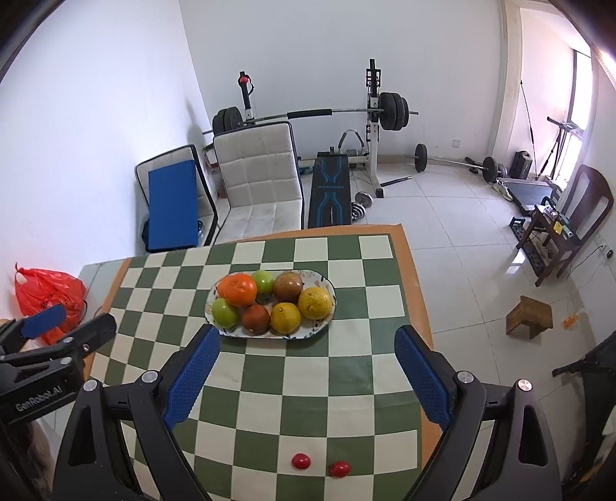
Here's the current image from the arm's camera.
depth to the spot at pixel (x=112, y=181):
849 millimetres
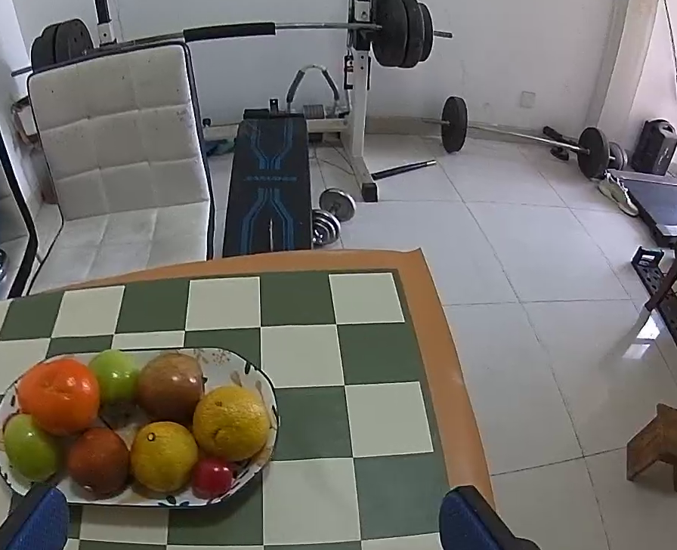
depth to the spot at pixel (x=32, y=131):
1642 millimetres
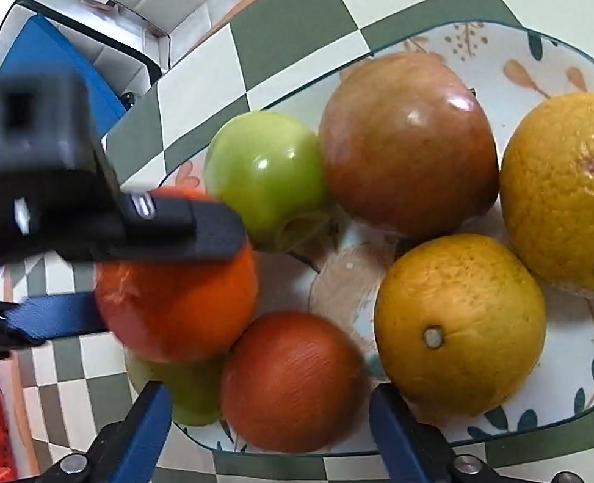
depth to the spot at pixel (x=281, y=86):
209 millimetres
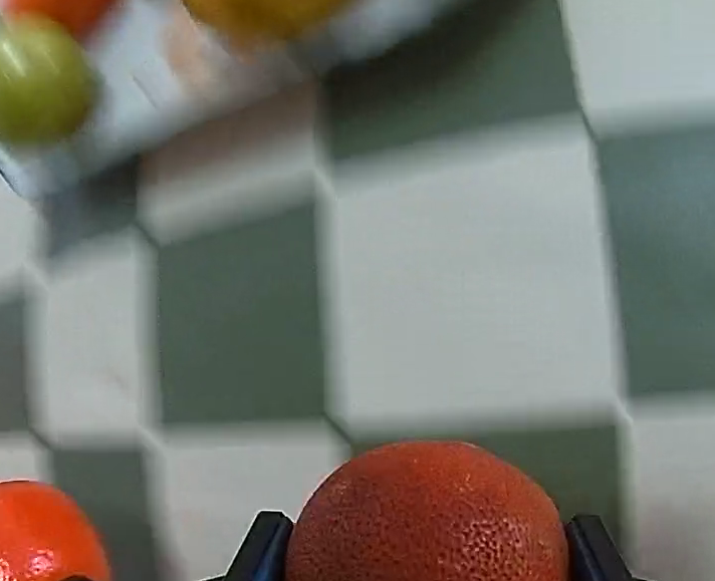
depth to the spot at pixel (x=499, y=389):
157 millimetres
